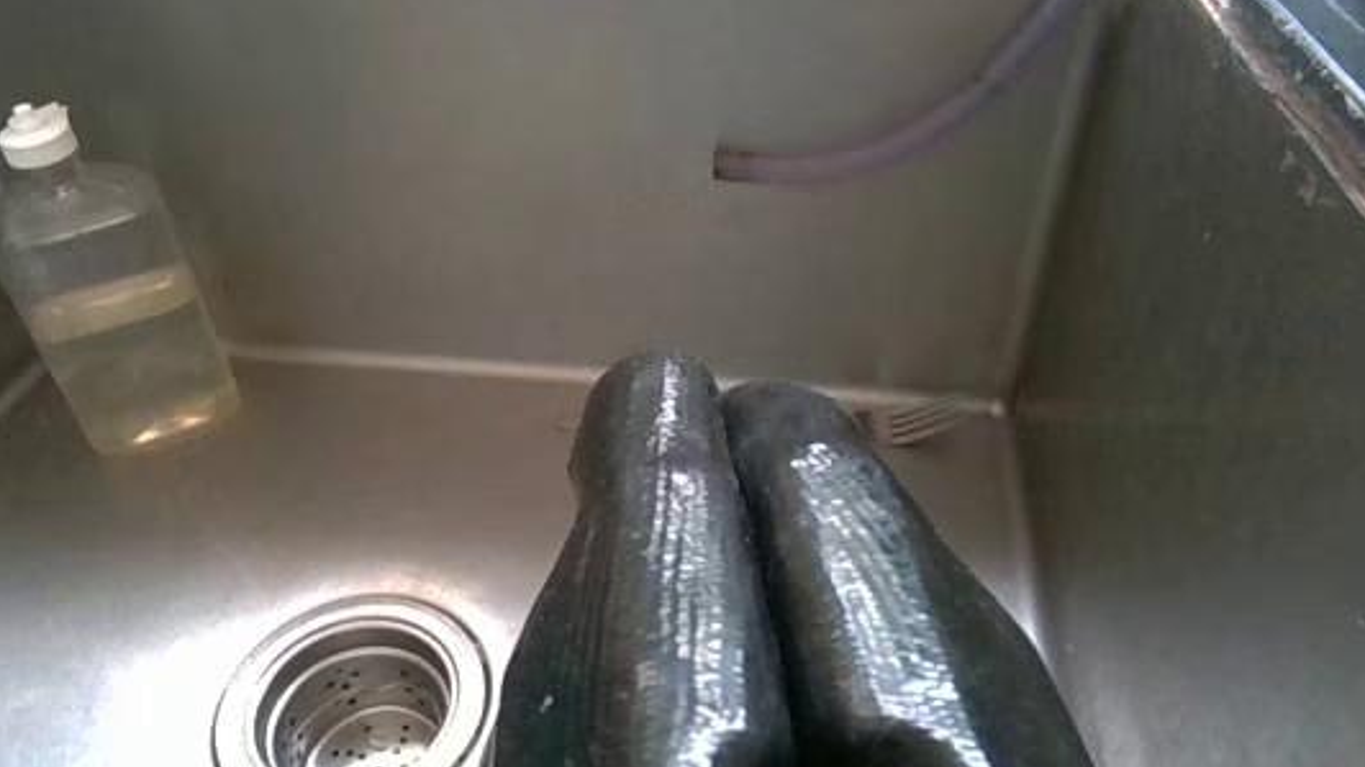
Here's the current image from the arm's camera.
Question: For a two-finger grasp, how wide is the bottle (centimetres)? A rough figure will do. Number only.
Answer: 8

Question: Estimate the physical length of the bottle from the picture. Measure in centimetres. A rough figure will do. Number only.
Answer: 17

